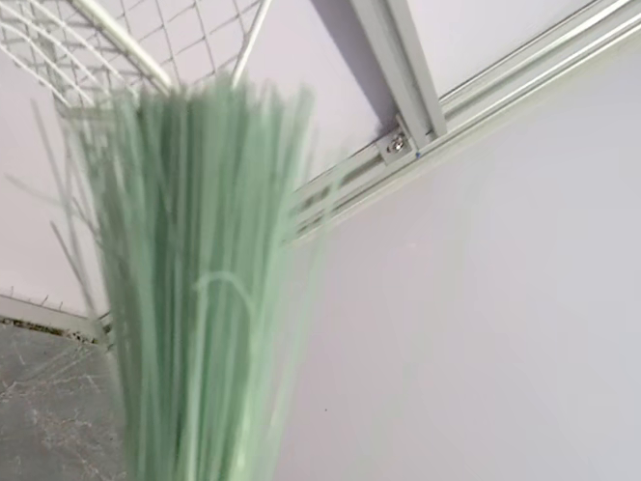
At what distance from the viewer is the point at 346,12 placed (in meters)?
0.506

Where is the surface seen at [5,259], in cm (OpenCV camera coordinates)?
(-28.4, 1.3, 54.7)

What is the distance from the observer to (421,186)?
27.21 inches

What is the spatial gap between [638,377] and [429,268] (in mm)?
189

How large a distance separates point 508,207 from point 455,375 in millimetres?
151

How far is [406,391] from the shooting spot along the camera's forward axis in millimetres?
649

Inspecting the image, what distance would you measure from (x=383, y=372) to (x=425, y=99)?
0.778ft

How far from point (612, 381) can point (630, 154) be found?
0.182 meters

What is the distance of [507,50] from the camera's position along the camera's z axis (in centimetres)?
65.8

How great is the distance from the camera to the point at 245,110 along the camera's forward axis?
0.069 m

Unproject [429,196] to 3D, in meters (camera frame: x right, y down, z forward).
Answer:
(0.095, -0.035, 0.687)

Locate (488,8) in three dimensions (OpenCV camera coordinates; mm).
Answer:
(120, -164, 587)

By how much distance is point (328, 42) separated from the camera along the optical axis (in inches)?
20.66

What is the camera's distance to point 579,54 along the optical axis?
659 mm

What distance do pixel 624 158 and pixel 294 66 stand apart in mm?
305

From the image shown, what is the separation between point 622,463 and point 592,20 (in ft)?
1.145

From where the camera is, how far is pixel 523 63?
66.0 cm

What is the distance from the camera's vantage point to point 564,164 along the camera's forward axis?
0.662 meters
